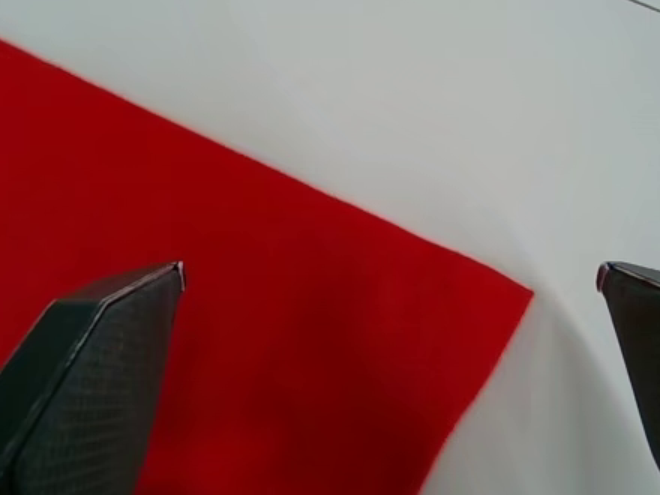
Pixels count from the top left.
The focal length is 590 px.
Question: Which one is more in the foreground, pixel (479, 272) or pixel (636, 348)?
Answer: Pixel (636, 348)

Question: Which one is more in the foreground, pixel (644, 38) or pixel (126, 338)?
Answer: Pixel (126, 338)

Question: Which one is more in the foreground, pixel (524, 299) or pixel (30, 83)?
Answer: Pixel (524, 299)

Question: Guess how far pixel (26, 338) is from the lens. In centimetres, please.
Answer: Roughly 6.9 centimeters

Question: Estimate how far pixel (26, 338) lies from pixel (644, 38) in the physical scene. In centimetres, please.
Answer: Roughly 15.0 centimeters

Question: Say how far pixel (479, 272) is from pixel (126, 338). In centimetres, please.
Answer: Roughly 7.0 centimeters

